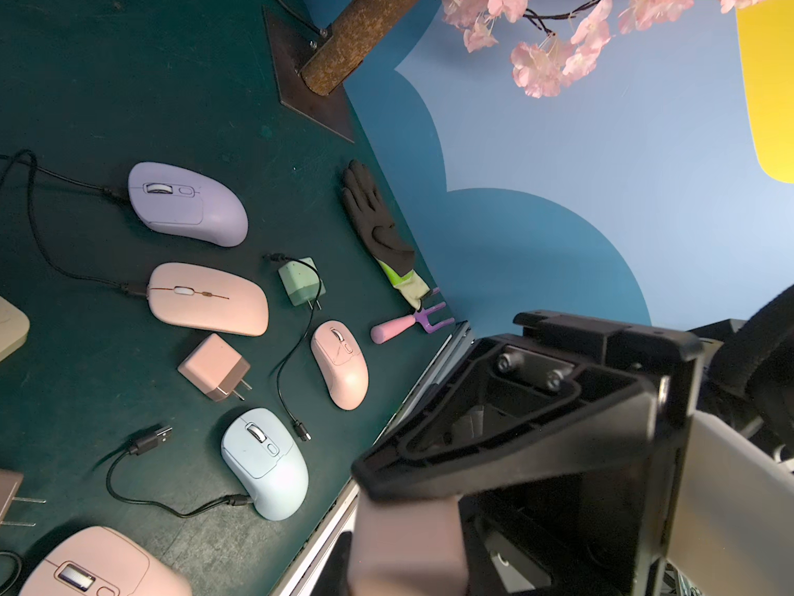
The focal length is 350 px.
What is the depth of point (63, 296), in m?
0.262
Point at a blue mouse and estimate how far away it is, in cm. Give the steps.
Location: (260, 453)
Endpoints: (238, 417), (297, 508)
Apparent span = √((297 − 238)² + (508 − 417)²) = 108 px
Actual span ≈ 10.2 cm
Distance = focal length × actual span / apparent span = 350 × 10.2 / 108 = 33.1 cm
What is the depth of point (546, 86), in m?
0.432
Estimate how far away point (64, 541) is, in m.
0.236
